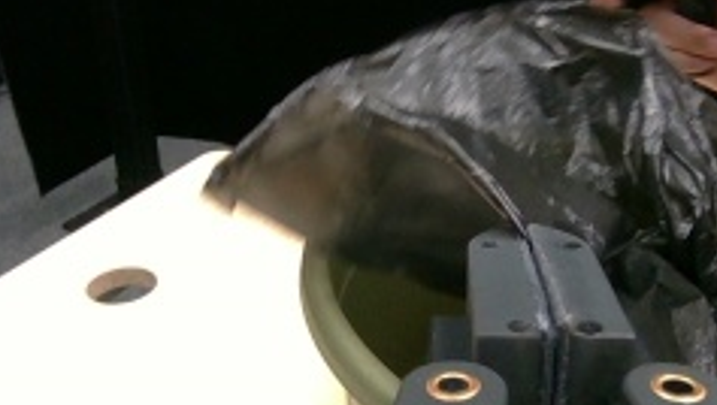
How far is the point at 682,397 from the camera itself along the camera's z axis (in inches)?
2.51

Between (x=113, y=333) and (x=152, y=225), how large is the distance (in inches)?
5.84

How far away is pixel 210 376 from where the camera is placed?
1.471 feet

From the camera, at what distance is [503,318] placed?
0.083m

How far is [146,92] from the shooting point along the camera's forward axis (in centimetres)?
176.2

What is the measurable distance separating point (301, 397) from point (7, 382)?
182 millimetres

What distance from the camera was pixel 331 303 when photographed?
7.78 inches

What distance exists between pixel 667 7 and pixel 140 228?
0.465 meters

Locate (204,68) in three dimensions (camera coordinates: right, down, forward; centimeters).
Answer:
(-38.3, -34.2, 178.6)

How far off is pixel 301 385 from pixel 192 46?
4.828 ft

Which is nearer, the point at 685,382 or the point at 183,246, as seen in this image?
the point at 685,382

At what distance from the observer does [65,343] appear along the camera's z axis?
480 mm

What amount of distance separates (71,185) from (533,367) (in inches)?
82.53

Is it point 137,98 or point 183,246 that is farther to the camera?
point 137,98

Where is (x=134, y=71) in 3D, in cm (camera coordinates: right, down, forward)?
(-52.8, -31.5, 170.9)

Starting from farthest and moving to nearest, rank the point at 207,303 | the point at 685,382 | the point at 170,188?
the point at 170,188 > the point at 207,303 > the point at 685,382

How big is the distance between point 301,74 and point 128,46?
1.314ft

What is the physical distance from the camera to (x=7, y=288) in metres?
0.535

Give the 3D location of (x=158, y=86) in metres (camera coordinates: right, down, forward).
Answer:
(-0.518, -0.307, 1.872)

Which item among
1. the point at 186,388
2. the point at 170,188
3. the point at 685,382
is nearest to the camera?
the point at 685,382

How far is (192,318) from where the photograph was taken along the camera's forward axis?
0.503 meters

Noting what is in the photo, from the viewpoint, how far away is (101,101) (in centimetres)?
173.8
